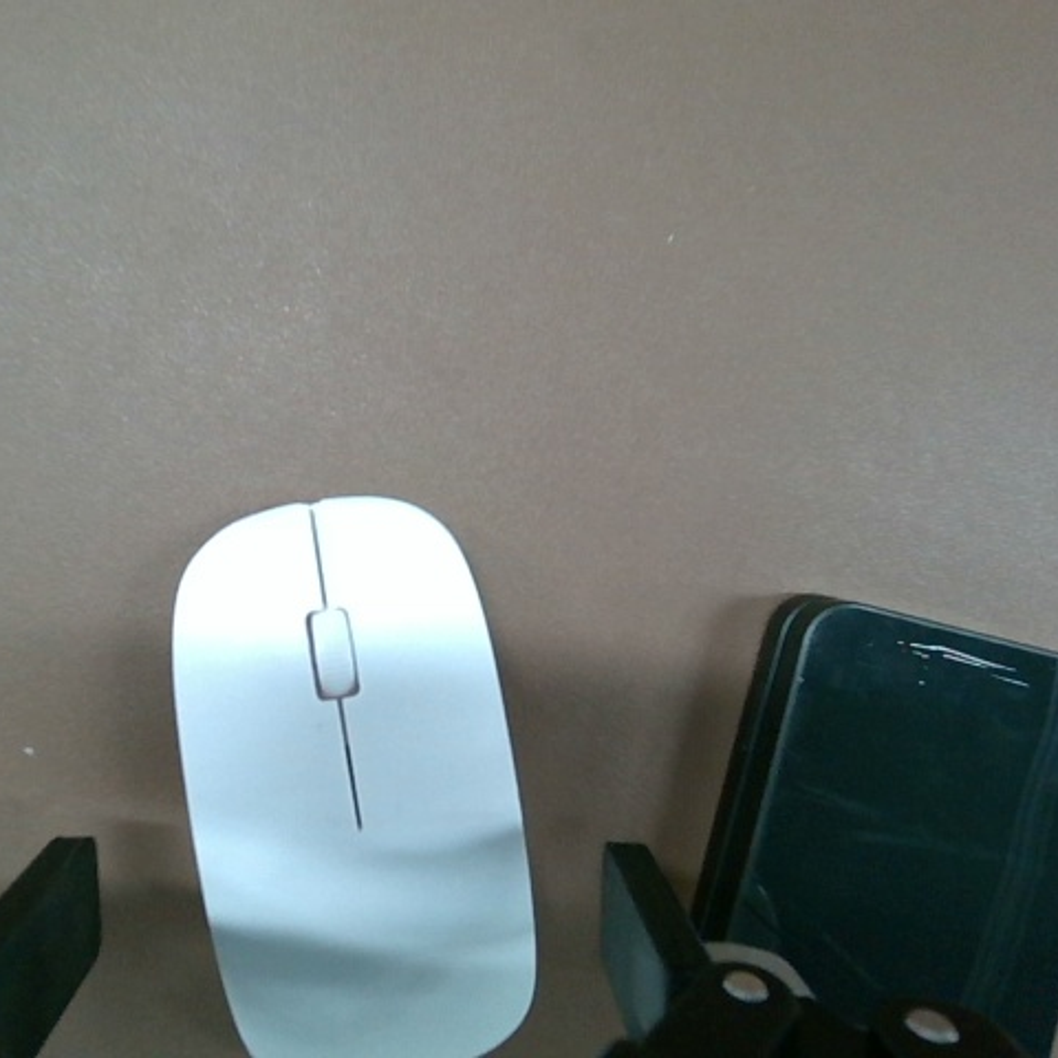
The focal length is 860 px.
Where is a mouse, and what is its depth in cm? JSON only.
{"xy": [351, 792], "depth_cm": 14.8}
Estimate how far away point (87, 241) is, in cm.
16.4
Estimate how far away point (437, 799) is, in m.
0.150
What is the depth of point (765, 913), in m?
0.169
